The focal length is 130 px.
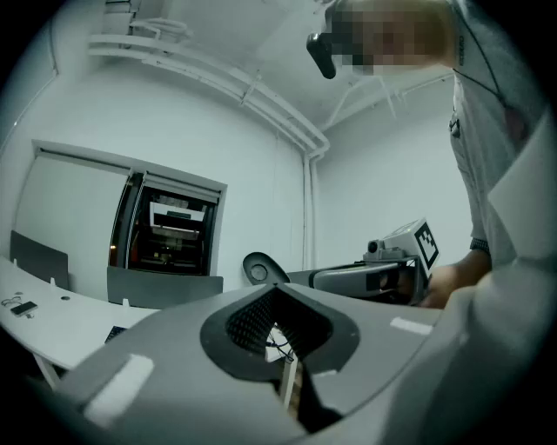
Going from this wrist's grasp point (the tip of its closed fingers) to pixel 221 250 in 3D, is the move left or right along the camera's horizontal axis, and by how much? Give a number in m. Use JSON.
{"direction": "left", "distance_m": 0.456}

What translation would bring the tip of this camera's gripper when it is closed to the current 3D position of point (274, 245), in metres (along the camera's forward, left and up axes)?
(1.284, 0.029, -0.227)

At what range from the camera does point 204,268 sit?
1118 mm

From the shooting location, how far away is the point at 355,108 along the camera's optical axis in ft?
5.29

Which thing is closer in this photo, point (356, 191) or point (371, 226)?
point (371, 226)

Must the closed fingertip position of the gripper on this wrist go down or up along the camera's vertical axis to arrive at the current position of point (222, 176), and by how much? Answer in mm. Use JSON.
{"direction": "up", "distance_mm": 444}

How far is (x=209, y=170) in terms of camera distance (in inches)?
41.00

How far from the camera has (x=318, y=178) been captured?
2.06 m

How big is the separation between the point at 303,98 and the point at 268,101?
691 millimetres

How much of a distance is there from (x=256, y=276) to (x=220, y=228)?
53.3 centimetres

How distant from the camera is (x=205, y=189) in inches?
45.89

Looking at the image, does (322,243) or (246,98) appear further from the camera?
(322,243)

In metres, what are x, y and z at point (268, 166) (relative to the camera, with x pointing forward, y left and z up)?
(1.528, 0.097, 0.648)

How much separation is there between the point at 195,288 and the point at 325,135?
112.96 inches

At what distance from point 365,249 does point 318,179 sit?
1300 millimetres

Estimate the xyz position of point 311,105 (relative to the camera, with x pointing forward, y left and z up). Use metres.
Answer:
(1.809, -0.599, 1.979)

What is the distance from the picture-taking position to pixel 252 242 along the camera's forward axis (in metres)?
1.22

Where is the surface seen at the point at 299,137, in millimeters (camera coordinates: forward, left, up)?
(1723, -341, 1200)

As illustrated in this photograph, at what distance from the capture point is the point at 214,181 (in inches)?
42.16

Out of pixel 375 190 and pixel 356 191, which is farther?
pixel 356 191

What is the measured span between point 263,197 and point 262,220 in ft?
0.82

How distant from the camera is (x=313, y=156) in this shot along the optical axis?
198.7 centimetres

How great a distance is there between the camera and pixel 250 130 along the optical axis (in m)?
1.44

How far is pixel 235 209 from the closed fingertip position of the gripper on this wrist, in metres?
1.12

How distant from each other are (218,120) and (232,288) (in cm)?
171.1
